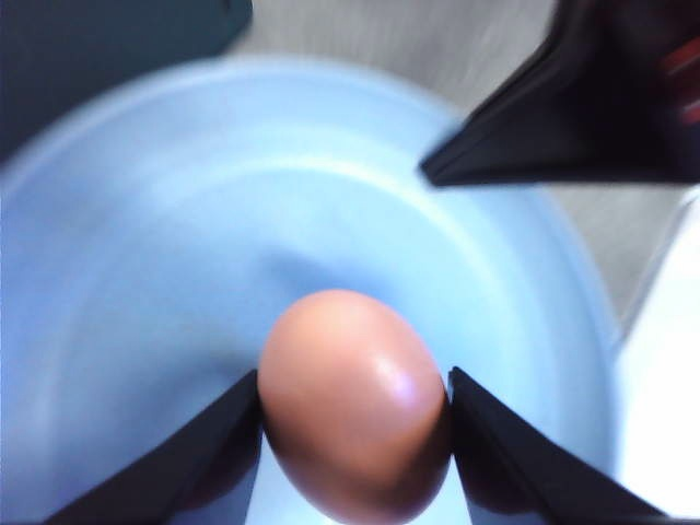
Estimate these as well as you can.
Checking: how far is the egg seen at (356,405) from my camera right now?
A: 9.9 centimetres
B: 5.3 centimetres
Answer:
A
Which is closest to the camera between the spot at (38,90) and the spot at (207,483)?
A: the spot at (207,483)
B: the spot at (38,90)
Answer:
A
Could you figure out which of the spot at (385,382) and the spot at (325,57) is farther away?
A: the spot at (325,57)
B: the spot at (385,382)
Answer:
A
Tell me which of the spot at (181,462) and the spot at (486,153) sits nearer to the lens.
A: the spot at (486,153)
B: the spot at (181,462)
Answer:
B
Would you say the spot at (644,140) sits under 6 centimetres away from the camera?
A: No
B: Yes
Answer:
A
For the log: distance between the spot at (644,140) and the spot at (486,153)?
A: 15.6 centimetres
B: 8.3 centimetres
C: 4.4 centimetres
Answer:
C
Quick check: how far is the spot at (385,382) from the egg seen at (356,405) (centimetres)?
Answer:
0.8 centimetres
